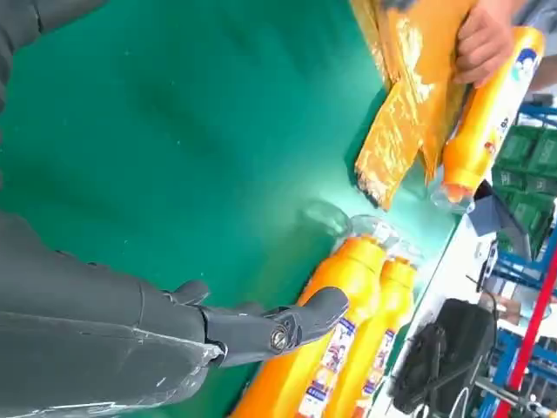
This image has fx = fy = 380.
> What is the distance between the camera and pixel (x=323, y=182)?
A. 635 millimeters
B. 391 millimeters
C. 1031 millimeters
B
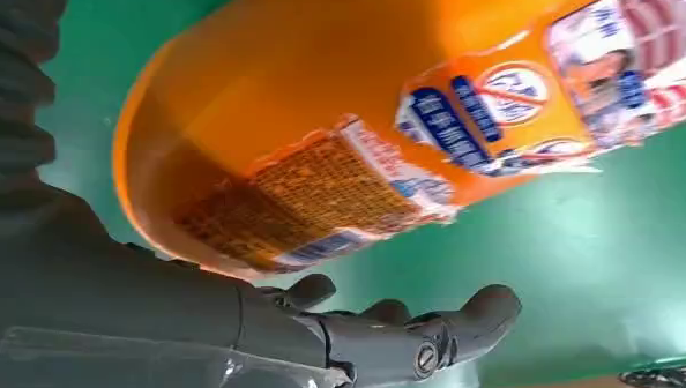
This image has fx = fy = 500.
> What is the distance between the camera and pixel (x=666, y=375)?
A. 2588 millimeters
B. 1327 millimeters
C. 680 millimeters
C
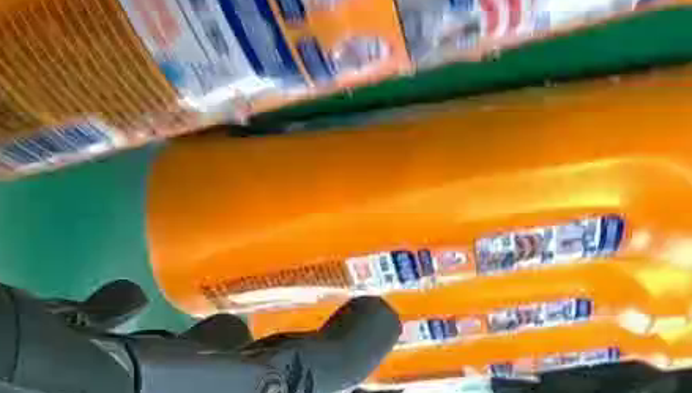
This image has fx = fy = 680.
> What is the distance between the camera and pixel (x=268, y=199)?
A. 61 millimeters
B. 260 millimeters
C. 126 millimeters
B
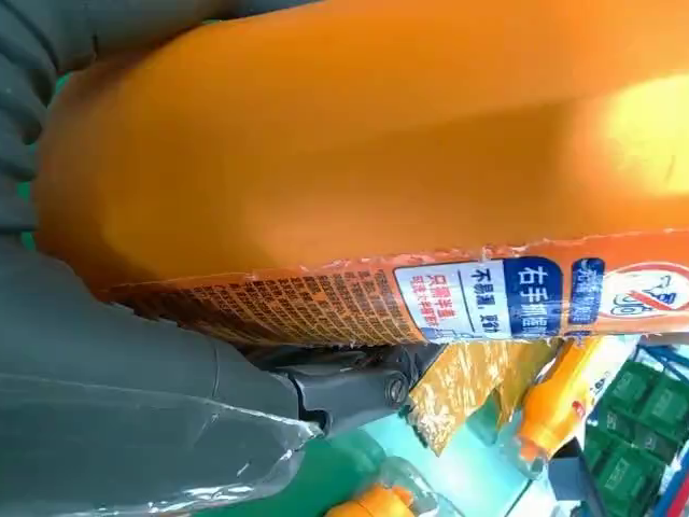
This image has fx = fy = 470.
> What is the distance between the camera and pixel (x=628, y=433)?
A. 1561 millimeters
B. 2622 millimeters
B
